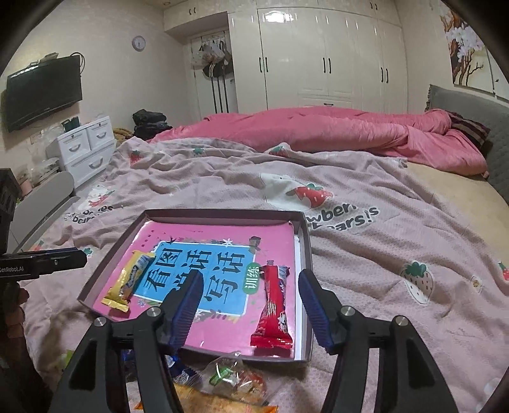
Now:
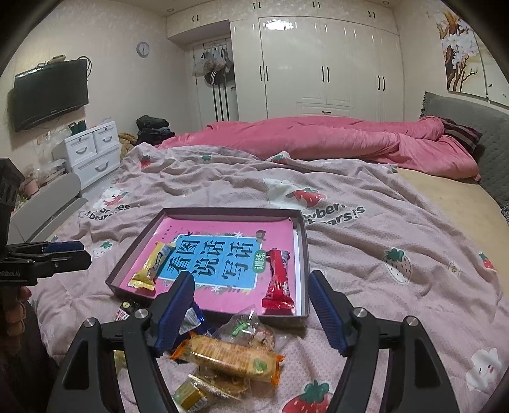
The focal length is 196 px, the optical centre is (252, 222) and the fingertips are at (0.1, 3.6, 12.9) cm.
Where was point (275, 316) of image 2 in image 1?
[266, 361]
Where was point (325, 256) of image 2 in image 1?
[333, 271]
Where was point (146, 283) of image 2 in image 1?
[119, 303]
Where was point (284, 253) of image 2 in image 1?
[281, 271]
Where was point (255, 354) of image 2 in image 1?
[239, 410]
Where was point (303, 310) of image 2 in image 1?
[304, 352]
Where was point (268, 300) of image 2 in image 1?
[259, 336]
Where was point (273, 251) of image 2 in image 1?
[268, 268]
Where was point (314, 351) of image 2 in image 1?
[316, 394]
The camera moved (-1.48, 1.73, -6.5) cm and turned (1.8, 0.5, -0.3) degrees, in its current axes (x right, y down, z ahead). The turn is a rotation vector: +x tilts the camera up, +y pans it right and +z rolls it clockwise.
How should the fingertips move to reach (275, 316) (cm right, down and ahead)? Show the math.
In image 1: (266, 361)
Lens distortion: too large to triangulate
Estimated depth ~ 19.4 cm
Right of the camera ~ 2.5 cm
Down from the camera ~ 10.3 cm
From the fingertips = (right, down, depth) - fingertips = (2.5, 10.3, 19.4) - (0.1, 3.6, 12.9) = (2.4, 6.7, 6.5) cm
Between the fingers? no
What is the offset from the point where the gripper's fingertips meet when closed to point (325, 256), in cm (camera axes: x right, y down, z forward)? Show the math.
In image 1: (333, 271)
Lens distortion: too large to triangulate
Estimated depth ~ 30.4 cm
Right of the camera ~ 12.1 cm
Down from the camera ~ 5.6 cm
From the fingertips = (right, down, depth) - fingertips = (12.1, 5.6, 30.4) - (0.1, 3.6, 12.9) = (12.0, 2.0, 17.5) cm
Between the fingers? no
